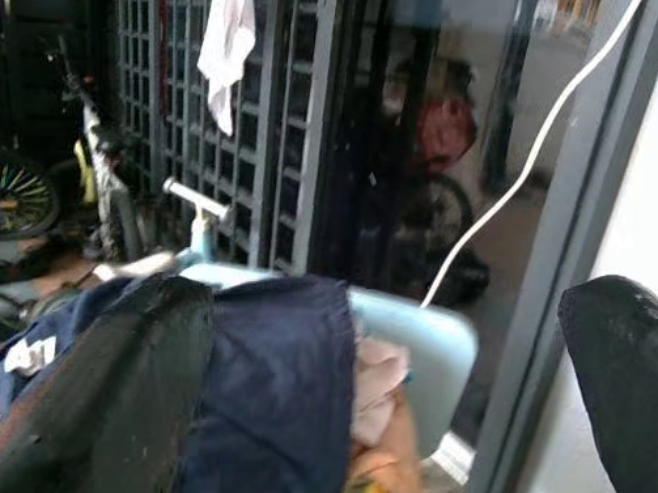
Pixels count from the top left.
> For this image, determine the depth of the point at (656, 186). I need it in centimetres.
76.7 cm.
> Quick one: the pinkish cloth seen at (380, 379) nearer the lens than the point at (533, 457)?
yes
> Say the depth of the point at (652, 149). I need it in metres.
The camera is 0.768 m from the point at (652, 149).
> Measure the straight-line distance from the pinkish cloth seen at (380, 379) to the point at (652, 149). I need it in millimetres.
Just about 590 mm.
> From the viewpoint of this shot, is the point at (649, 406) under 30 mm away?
no
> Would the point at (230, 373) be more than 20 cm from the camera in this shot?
yes
